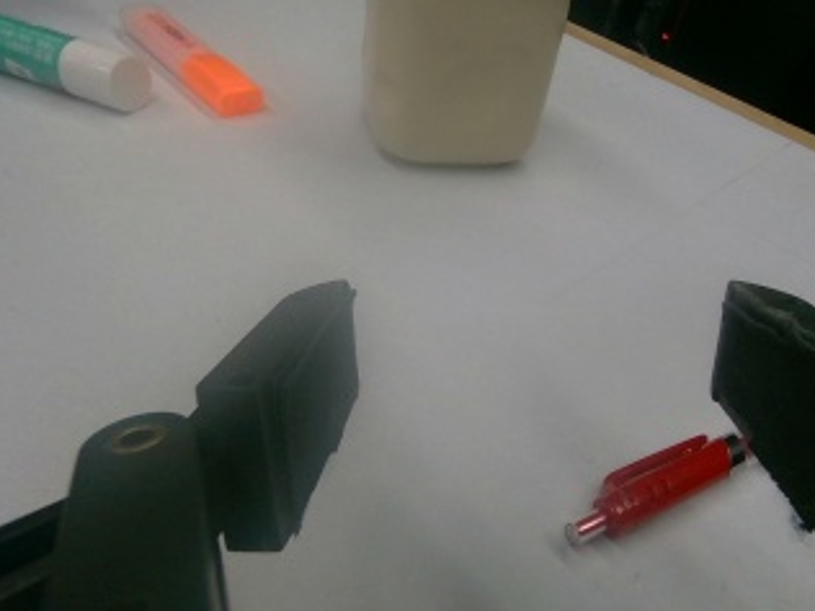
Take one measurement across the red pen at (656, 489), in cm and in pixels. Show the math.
True span ≈ 1.4 cm
Edge pixels: (640, 460), (665, 506)
Span in the image = √((665 − 640)² + (506 − 460)²) = 52 px
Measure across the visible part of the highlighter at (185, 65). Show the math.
True span ≈ 2.3 cm
Edge pixels: (175, 77), (204, 44)
Span in the image = √((204 − 175)² + (77 − 44)²) = 44 px
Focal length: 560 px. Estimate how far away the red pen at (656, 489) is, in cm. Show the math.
Depth = focal length × true span / span in the image = 560 × 1.4 / 52 = 15.1 cm
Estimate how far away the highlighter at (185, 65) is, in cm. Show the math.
Depth = focal length × true span / span in the image = 560 × 2.3 / 44 = 29.3 cm
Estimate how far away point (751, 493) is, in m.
0.17
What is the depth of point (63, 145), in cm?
23.1
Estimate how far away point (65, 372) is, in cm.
15.5
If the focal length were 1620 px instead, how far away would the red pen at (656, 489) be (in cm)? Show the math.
Depth = focal length × true span / span in the image = 1620 × 1.4 / 52 = 43.6 cm
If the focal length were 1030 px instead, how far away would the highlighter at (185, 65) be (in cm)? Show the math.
Depth = focal length × true span / span in the image = 1030 × 2.3 / 44 = 53.8 cm
